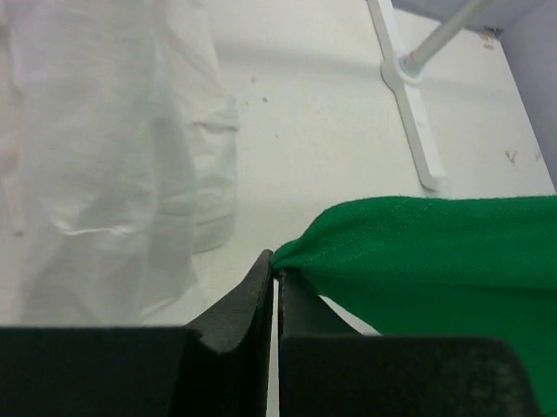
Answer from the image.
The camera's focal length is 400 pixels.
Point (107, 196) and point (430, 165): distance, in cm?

46.1 centimeters

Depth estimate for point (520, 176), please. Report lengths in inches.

24.8 inches

